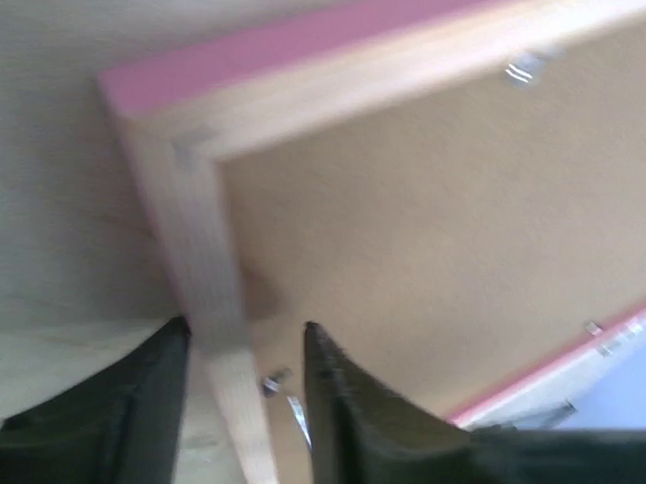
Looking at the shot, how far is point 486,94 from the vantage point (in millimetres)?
143

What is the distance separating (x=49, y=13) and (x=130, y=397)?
2.69 inches

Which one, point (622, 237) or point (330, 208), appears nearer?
point (330, 208)

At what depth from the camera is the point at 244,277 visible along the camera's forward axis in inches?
5.52

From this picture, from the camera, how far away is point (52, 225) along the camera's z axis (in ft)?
0.344

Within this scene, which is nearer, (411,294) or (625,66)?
(625,66)

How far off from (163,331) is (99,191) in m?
0.040

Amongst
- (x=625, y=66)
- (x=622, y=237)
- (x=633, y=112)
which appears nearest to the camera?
(x=625, y=66)

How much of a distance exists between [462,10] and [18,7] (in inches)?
3.43

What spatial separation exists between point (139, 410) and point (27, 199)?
53 millimetres

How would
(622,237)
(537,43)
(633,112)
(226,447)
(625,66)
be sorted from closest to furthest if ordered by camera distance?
(537,43), (625,66), (633,112), (226,447), (622,237)

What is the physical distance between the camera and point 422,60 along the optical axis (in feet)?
0.367

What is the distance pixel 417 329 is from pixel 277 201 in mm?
133

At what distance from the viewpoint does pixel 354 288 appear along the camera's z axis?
0.180 metres

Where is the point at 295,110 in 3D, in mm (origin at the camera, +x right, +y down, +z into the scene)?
(-6, -29, 105)

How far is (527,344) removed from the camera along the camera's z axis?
0.339 m

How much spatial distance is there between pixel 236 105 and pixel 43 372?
103mm

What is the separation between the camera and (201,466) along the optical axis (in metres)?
0.233

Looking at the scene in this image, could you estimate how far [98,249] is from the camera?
115 mm

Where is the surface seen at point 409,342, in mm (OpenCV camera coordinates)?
(42, 50, 241)

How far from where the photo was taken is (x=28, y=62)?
0.081 meters

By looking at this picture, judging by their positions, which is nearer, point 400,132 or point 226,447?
point 400,132

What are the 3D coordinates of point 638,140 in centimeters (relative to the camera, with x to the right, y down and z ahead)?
(12.9, -4.2, 21.1)
